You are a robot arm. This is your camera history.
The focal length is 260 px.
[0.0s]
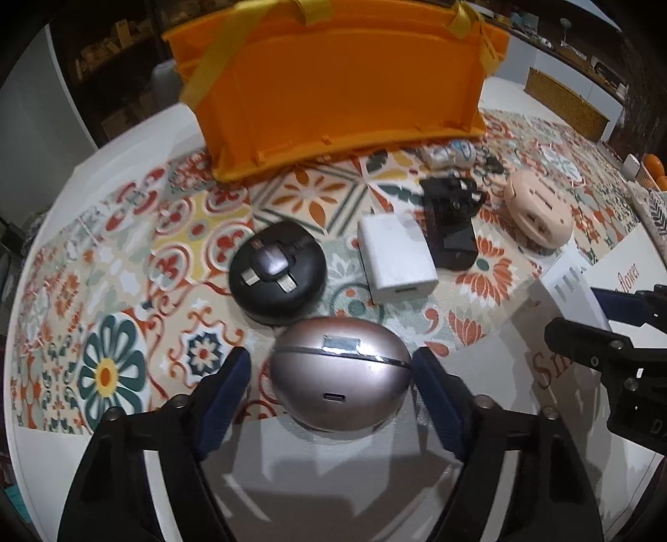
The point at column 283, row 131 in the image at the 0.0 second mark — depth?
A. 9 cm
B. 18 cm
B.
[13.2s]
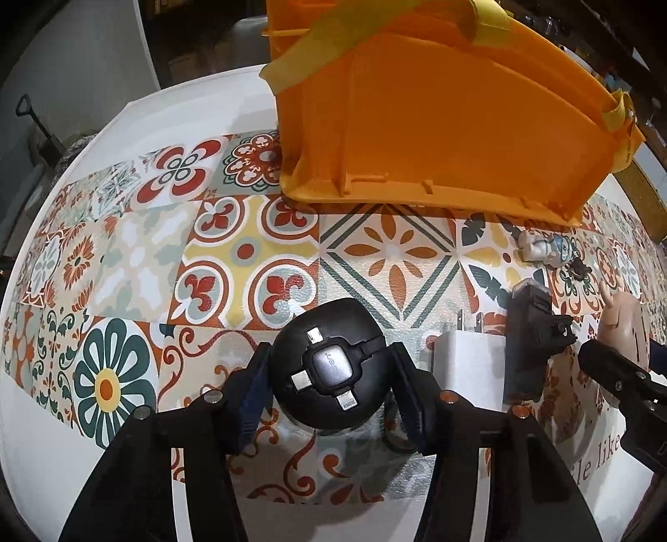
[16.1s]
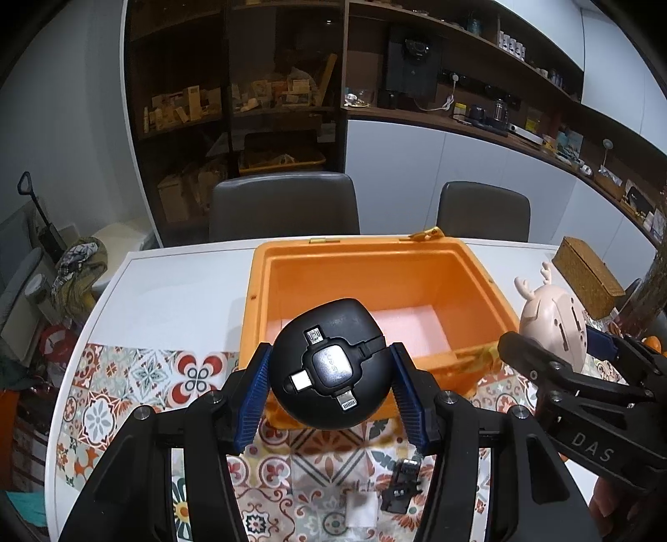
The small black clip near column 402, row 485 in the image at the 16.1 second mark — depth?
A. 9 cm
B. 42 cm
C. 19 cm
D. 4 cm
C.
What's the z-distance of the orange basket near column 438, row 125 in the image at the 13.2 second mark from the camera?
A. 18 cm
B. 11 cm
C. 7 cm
B.
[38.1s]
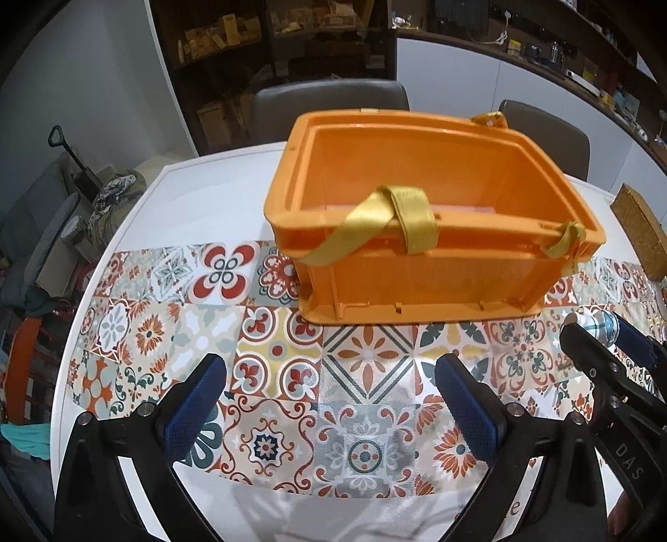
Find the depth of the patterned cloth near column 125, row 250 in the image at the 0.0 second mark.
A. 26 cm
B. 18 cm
B.
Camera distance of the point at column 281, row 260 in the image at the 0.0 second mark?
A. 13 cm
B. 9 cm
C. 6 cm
A.
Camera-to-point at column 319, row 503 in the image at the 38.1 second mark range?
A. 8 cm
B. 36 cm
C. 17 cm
C.
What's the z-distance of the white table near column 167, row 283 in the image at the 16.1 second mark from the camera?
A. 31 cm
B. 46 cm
B.
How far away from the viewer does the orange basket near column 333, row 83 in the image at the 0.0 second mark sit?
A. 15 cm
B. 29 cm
A.
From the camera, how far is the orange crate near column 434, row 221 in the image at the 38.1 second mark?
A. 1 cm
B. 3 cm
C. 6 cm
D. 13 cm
D.
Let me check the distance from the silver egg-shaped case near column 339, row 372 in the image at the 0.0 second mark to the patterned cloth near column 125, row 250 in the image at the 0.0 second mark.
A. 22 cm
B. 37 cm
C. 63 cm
A.
